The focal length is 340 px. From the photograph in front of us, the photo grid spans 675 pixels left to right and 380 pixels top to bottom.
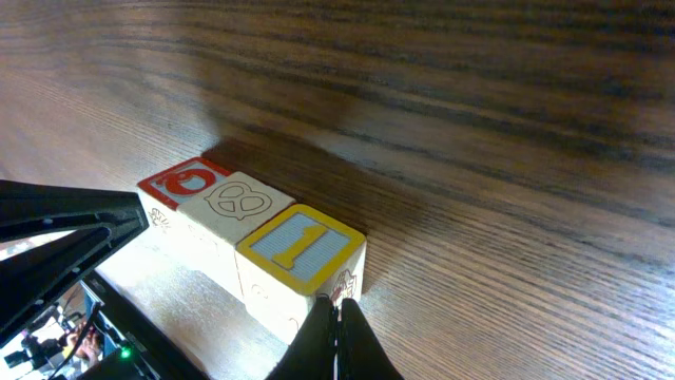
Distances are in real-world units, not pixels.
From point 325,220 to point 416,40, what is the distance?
0.206 feet

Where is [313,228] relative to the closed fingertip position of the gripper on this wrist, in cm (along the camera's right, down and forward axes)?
(-0.7, -2.2, 1.7)

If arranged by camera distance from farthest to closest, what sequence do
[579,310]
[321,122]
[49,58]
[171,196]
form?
[49,58] > [171,196] > [321,122] > [579,310]

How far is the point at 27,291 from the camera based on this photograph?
0.422 feet

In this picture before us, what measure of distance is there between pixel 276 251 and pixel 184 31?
0.085m

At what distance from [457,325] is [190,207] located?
9.6cm

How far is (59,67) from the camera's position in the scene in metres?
0.216

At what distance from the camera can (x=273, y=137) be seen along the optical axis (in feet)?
0.383

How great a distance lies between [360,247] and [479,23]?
0.068 meters

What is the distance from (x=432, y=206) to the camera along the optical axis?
3.52 inches

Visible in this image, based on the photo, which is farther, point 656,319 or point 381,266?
point 381,266

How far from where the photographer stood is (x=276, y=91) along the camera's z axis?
10.6 cm

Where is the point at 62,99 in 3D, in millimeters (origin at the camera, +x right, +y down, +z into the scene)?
(-195, -64, 243)

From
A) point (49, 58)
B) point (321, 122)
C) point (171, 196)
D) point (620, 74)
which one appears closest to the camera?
point (620, 74)

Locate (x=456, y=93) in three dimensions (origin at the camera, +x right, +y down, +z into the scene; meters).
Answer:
(0.026, -0.020, 0.073)

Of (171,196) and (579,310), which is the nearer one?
(579,310)

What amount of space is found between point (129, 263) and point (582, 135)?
1.293 feet

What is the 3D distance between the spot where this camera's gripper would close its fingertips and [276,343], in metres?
0.123

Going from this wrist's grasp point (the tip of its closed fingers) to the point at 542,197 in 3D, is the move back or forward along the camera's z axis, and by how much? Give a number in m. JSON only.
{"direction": "back", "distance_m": 0.023}

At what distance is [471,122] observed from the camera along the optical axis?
0.241 ft

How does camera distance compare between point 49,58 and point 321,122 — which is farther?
point 49,58

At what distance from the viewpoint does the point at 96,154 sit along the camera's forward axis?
0.251m

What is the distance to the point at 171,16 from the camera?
0.399 feet

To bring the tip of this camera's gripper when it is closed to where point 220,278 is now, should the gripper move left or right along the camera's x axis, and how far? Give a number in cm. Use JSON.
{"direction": "left", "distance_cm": 4.0}

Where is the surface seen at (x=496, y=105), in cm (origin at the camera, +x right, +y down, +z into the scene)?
(3.3, -1.7, 6.9)

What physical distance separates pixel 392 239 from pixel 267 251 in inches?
1.50

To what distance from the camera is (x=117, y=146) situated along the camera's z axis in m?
0.215
